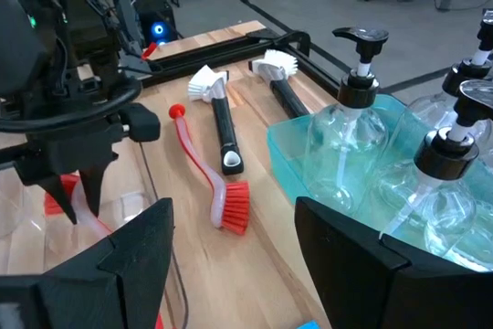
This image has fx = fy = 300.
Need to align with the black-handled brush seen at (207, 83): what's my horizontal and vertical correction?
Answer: Shift it 2.2 centimetres to the left and 0.0 centimetres up.
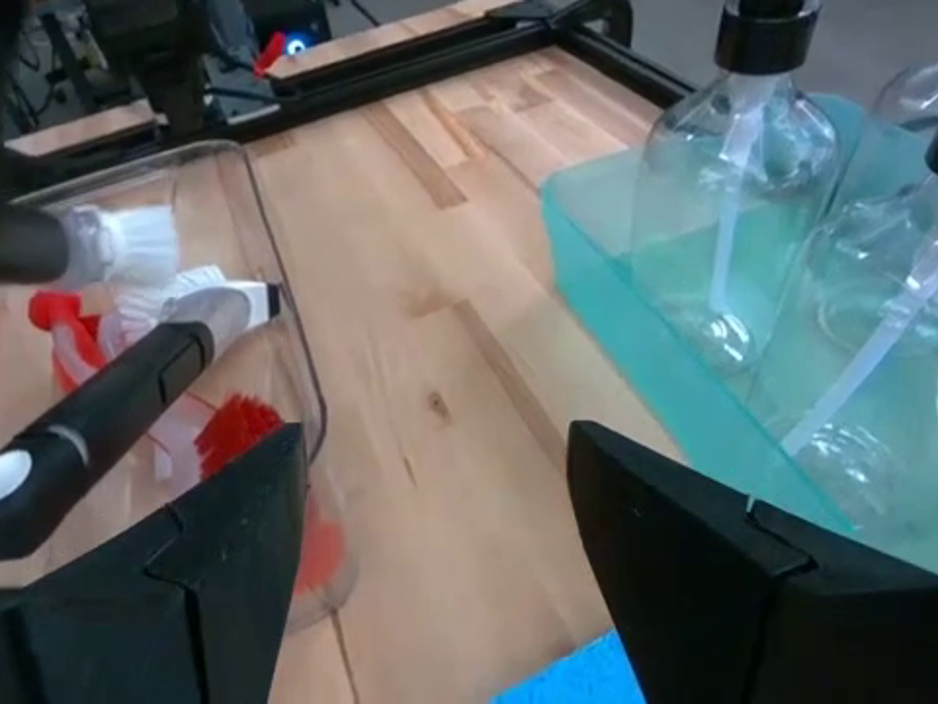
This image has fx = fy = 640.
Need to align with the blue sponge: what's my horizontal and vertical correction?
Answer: Shift it 6.2 centimetres to the right and 12.6 centimetres down.
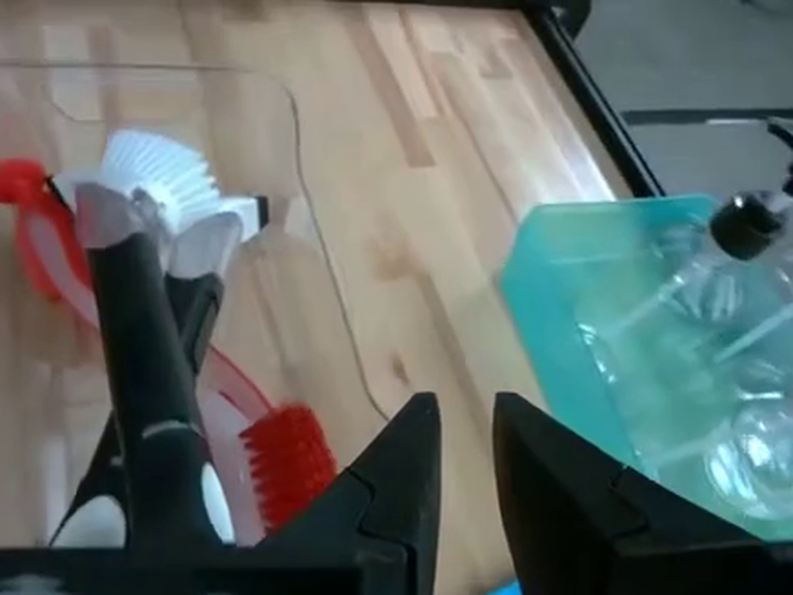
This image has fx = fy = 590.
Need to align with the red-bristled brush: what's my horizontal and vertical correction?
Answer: Shift it 7.0 centimetres to the left and 9.2 centimetres down.
